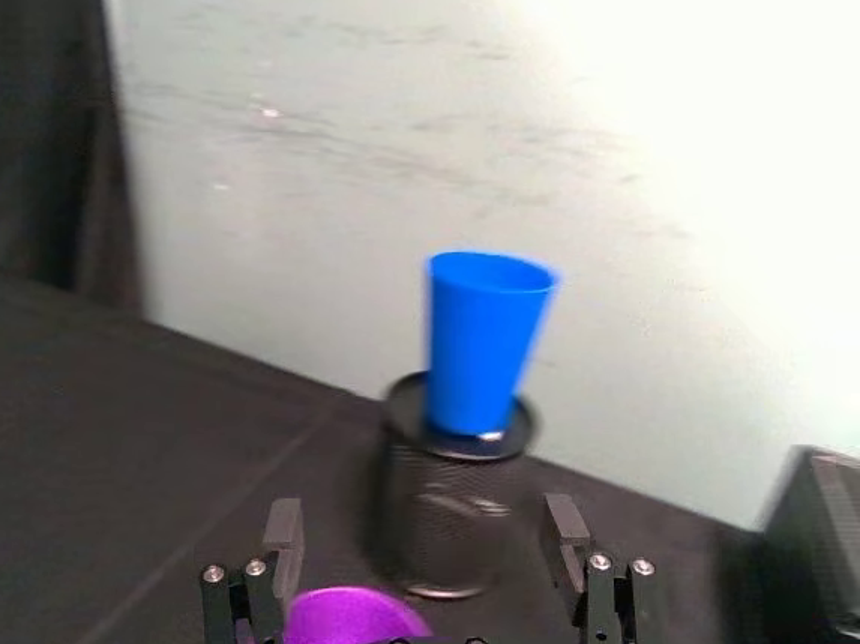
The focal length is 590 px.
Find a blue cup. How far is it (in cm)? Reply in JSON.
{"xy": [488, 297], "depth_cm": 26.2}
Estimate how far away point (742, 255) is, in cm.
57.2
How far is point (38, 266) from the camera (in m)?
0.810
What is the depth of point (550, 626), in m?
0.312
